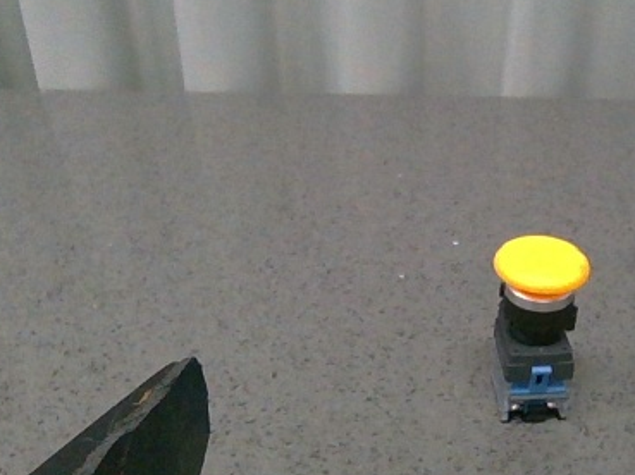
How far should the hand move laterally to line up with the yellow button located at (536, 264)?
4.0 cm to the right.
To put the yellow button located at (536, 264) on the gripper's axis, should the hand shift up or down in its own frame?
Down.
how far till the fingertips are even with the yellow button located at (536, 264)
About 15.3 cm.
